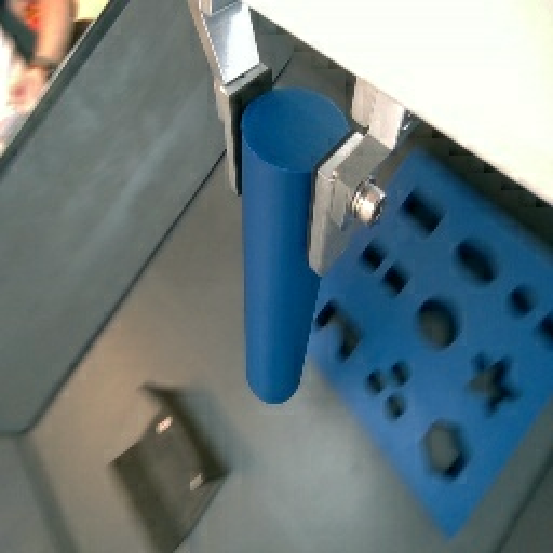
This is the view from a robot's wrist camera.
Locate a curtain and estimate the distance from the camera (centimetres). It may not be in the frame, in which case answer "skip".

skip

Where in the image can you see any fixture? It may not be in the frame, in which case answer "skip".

(167,465)

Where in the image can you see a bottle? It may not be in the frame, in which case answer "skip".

skip

